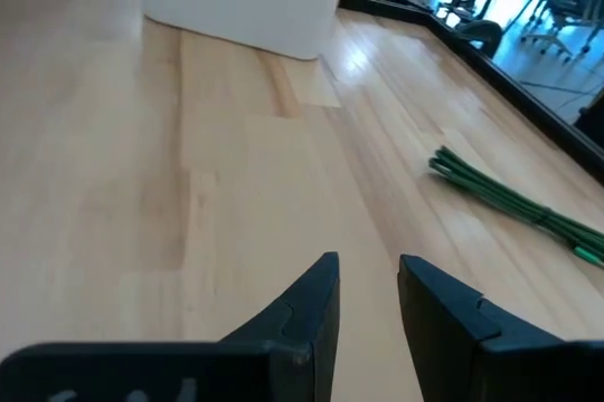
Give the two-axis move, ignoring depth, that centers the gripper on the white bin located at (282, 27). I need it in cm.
I'd say 6.4 cm left and 9.2 cm up.
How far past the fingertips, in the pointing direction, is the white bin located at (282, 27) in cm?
That'd be 28.1 cm.
